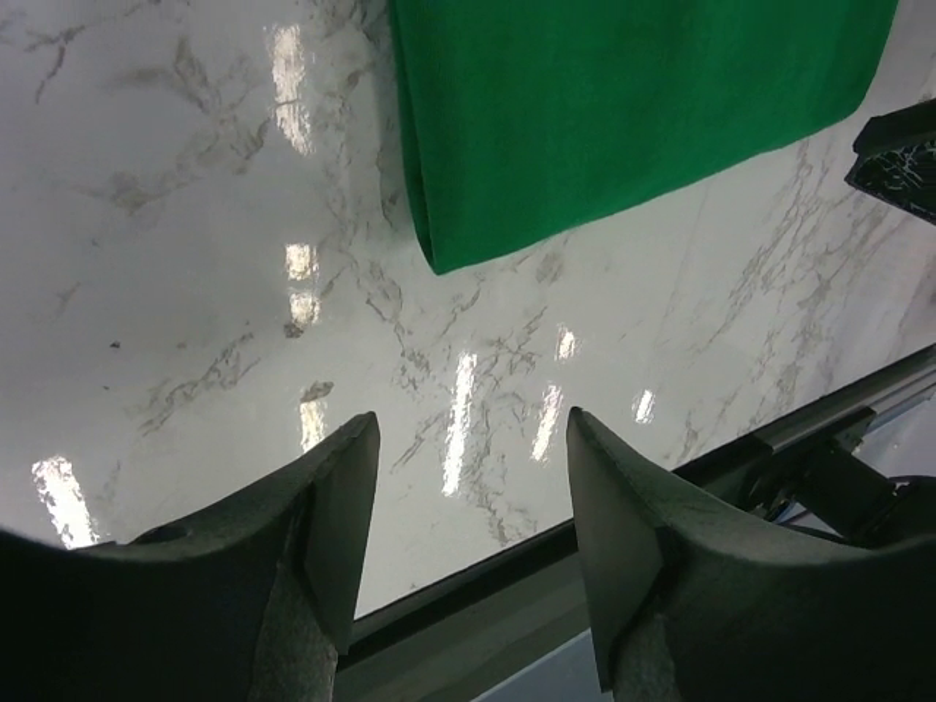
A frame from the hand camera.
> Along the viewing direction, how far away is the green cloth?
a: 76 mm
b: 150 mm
b
